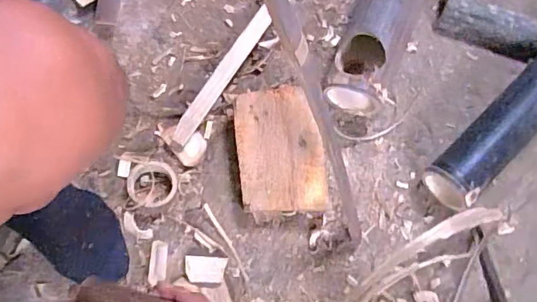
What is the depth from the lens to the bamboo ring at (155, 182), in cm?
65.3
